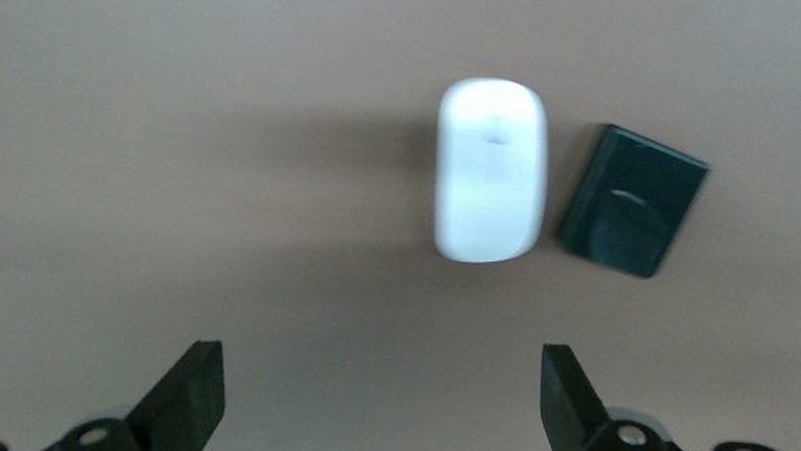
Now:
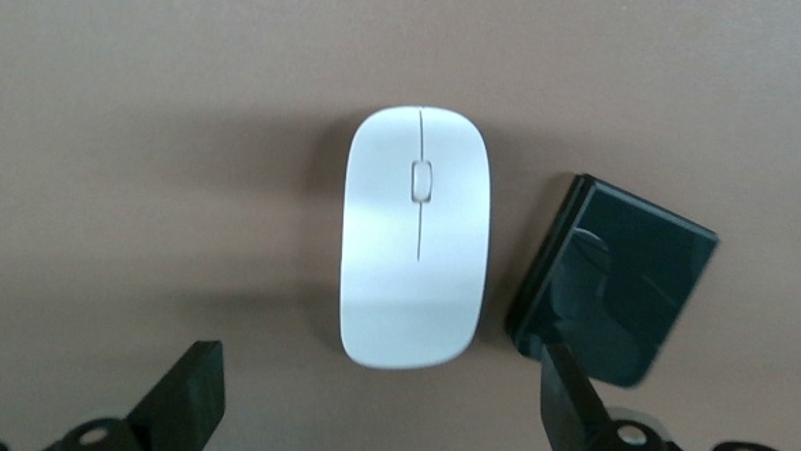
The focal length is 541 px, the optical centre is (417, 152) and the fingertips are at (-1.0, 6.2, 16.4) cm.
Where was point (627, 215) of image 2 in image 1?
[640, 151]
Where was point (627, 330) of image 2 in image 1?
[643, 234]
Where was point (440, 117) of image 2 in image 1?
[504, 85]
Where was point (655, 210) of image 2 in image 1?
[660, 148]
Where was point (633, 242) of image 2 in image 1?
[645, 171]
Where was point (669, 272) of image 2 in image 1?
[672, 192]
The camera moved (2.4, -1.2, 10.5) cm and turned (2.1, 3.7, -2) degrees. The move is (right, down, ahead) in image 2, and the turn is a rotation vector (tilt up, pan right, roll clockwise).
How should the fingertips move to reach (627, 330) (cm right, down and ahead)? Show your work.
Match in image 1: (643, 234)
Lens distortion: small
With the camera's turn undone = (643, 234) rotated by (-2.1, -3.7, 2) degrees = (601, 259)
Disparity in y = 259 - 330 = -71 px
Pixels from centre = 259 - 152 = 107 px
Depth = (focal length · move down - pixels from centre · move ahead) / disparity = (541 · (-1.2) - 107 · 10.5) / (-71) = (-649.2 - 1123.5) / (-71) = -1772.7 / (-71) = 25.0 cm
Right of the camera ≈ 9.8 cm
Down from the camera ≈ 8.3 cm
Offset = (right, down, depth) - fingertips = (9.8, 8.3, 25.0) - (-1.0, 6.2, 16.4) = (10.8, 2.1, 8.6) cm
If I closed now, would that point be between the fingertips? no
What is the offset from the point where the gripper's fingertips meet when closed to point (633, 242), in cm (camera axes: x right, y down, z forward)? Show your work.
Match in image 1: (645, 171)
Lens distortion: small
With the camera's turn undone = (645, 171) rotated by (-2.1, -3.7, 2) degrees = (604, 197)
Disparity in y = 197 - 242 = -45 px
Pixels from centre = 197 - 152 = 45 px
Depth = (focal length · move down - pixels from centre · move ahead) / disparity = (541 · (-1.2) - 45 · 10.5) / (-45) = (-649.2 - 472.5) / (-45) = -1121.7 / (-45) = 24.9 cm
Right of the camera = (x - centre x) · depth / focal length = (633 - 417) · 24.9 / 541 = 9.9 cm
Down from the camera = (y - centre y) · depth / focal length = (242 - 152) · 24.9 / 541 = 4.1 cm
Offset = (right, down, depth) - fingertips = (9.9, 4.1, 24.9) - (-1.0, 6.2, 16.4) = (10.9, -2.1, 8.5) cm
If I closed now, would that point be between the fingertips? no
